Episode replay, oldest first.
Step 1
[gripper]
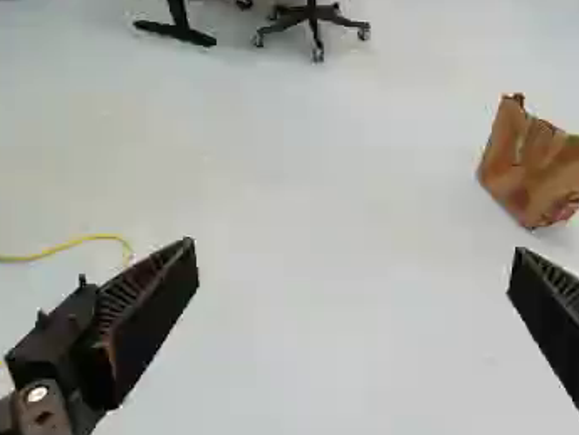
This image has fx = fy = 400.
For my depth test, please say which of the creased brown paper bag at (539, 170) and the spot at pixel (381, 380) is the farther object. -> creased brown paper bag at (539, 170)
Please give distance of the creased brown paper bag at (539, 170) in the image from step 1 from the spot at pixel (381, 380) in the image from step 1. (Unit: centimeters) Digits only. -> 77
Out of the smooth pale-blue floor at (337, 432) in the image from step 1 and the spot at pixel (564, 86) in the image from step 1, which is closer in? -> smooth pale-blue floor at (337, 432) in the image from step 1
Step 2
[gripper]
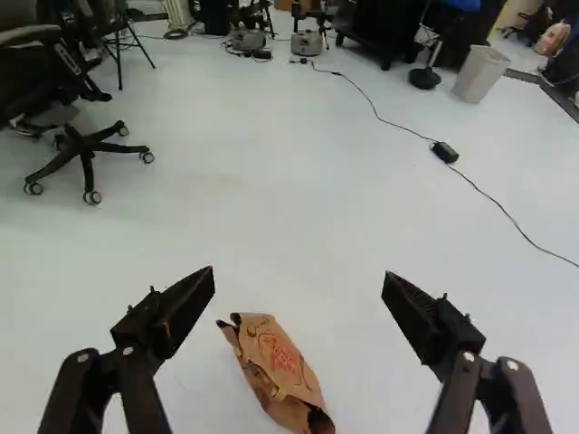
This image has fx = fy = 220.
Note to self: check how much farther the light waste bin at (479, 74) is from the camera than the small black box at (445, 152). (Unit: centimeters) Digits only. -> 37
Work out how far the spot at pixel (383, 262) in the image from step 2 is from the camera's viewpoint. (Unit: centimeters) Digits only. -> 106
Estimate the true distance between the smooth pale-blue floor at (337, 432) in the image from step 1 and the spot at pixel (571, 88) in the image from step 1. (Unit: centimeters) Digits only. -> 188
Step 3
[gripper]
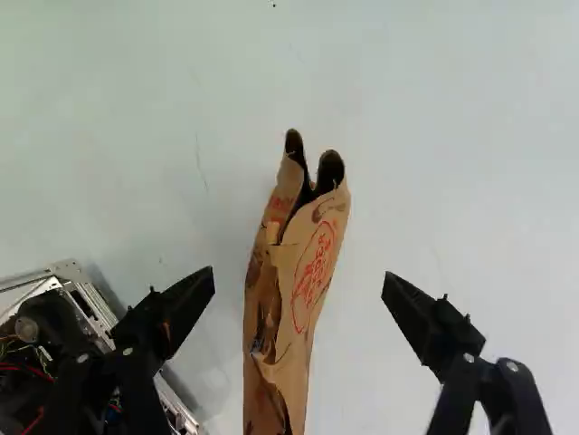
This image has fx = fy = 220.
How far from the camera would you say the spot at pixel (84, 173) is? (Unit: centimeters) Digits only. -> 50
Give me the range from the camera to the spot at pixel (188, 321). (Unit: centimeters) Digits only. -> 14
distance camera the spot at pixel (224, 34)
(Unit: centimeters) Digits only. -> 48
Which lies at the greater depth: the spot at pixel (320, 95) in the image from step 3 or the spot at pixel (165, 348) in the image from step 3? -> spot at pixel (320, 95) in the image from step 3
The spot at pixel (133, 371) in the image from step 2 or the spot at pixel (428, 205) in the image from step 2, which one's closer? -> spot at pixel (133, 371) in the image from step 2
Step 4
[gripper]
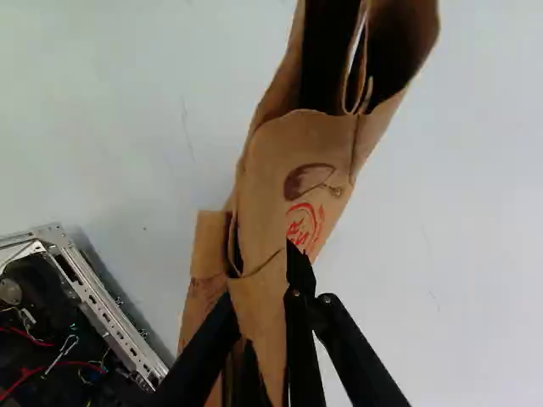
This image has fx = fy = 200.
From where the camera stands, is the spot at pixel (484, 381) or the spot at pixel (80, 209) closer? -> spot at pixel (80, 209)
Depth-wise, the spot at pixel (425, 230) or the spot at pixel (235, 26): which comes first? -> spot at pixel (235, 26)
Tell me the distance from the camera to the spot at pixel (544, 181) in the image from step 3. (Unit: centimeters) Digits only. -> 53
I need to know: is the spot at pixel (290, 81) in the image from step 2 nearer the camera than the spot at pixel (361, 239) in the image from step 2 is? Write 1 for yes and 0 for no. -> 0
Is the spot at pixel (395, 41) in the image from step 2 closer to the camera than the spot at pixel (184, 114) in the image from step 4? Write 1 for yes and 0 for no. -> 0
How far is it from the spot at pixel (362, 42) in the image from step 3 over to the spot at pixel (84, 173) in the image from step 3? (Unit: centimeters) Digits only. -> 72
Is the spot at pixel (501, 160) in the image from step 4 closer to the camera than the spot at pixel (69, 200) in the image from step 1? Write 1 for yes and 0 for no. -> 1
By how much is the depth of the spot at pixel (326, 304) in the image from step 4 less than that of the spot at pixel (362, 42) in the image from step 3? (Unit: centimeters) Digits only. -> 37
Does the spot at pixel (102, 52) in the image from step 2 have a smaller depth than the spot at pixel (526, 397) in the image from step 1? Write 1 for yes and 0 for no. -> 0
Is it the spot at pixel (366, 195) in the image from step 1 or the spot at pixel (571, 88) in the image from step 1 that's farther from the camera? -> spot at pixel (571, 88) in the image from step 1
